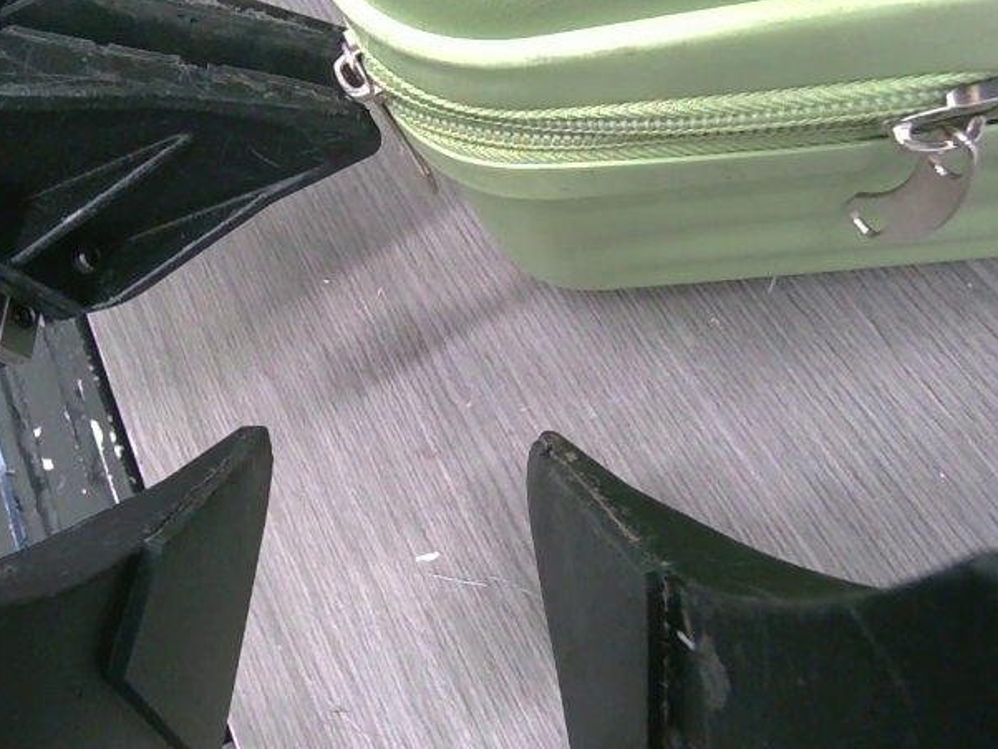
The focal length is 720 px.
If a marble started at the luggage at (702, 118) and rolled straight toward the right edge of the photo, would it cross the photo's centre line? no
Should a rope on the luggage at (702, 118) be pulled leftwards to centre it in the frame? yes
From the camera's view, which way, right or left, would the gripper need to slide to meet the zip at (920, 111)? right
